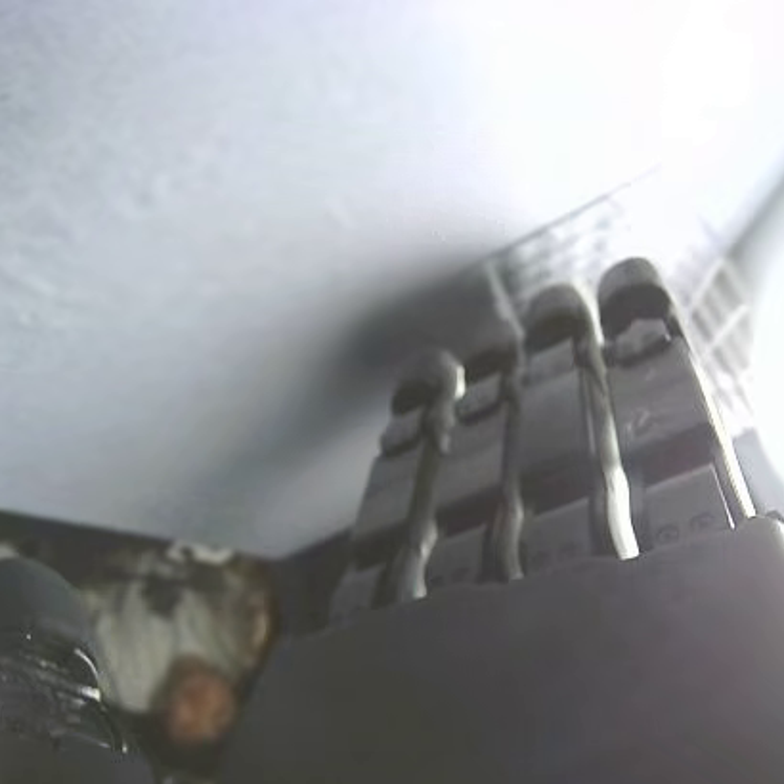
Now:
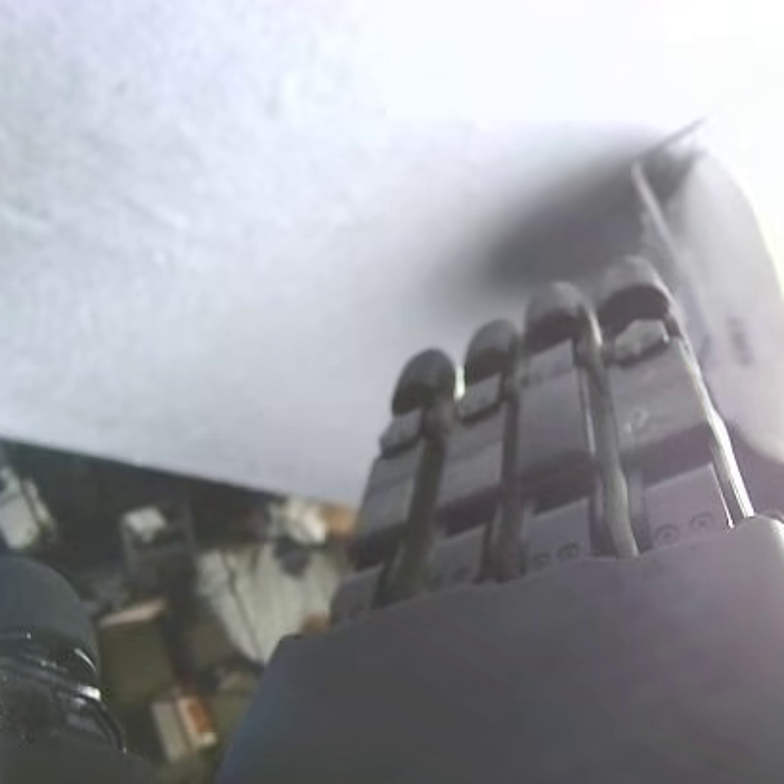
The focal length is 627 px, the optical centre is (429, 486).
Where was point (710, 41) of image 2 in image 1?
[546, 169]
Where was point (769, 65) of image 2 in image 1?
[599, 190]
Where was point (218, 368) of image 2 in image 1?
[82, 418]
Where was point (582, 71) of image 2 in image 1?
[434, 187]
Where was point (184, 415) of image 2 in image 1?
[44, 462]
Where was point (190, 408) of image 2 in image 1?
[50, 455]
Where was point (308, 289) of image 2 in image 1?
[179, 350]
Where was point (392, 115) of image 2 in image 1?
[260, 211]
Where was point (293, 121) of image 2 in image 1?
[163, 210]
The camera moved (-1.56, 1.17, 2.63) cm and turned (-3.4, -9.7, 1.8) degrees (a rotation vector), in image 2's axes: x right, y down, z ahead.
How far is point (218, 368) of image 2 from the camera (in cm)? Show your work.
Match in image 1: (82, 418)
Lens distortion: small
With the camera's turn undone = (82, 418) rotated by (3.4, 9.7, -1.8) degrees = (206, 395)
Disparity in y = 395 - 368 = 27 px
Pixels from centre = 395 - 486 = -91 px
Depth = (focal length * move down - pixels from centre * move ahead) / disparity = (627 * 1.17 - (-91) * 2.63) / 27 = (733.59 - (-239.33)) / 27 = 972.92 / 27 = 36.0 cm
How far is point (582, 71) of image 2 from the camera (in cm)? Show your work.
Match in image 1: (434, 187)
Lens distortion: small
With the camera's turn undone = (434, 187) rotated by (3.4, 9.7, -1.8) degrees = (533, 133)
Disparity in y = 133 - 71 = 62 px
Pixels from centre = 133 - 486 = -353 px
Depth = (focal length * move down - pixels from centre * move ahead) / disparity = (627 * 1.17 - (-353) * 2.63) / 62 = (733.59 - (-928.39)) / 62 = 1661.98 / 62 = 26.8 cm
